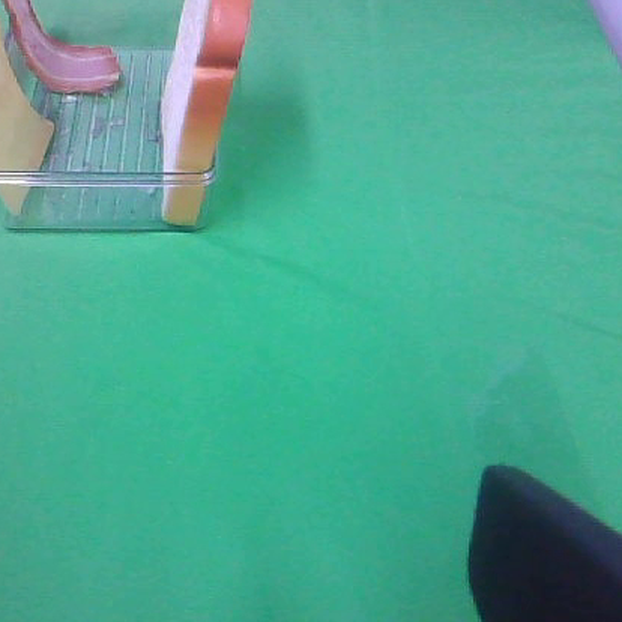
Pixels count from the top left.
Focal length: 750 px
### How much more forward travel do the fingers need to be level with the cheese slice near (x=14, y=135) (mm)? Tell me briefly.
Approx. 345 millimetres.

### Current distance from fingertips to the bacon strip near (x=69, y=68) (mm)? Tell me briefly.
approx 445 millimetres

### How far must the end effector move forward until its tips are level with the white bread slice near (x=214, y=26) (mm)? Tell me briefly.
266 millimetres forward.

### what's the in-plane offset to the white bread slice near (x=214, y=26) from the tool tip's line
Report lengths in mm. Tell me briefly.
You'd go 8 millimetres right and 74 millimetres up.

### Distance and direction, both horizontal and vertical, from the gripper's aim to the cheese slice near (x=14, y=135) (mm)? Tell me briefly.
You'd go 105 millimetres left and 16 millimetres up.

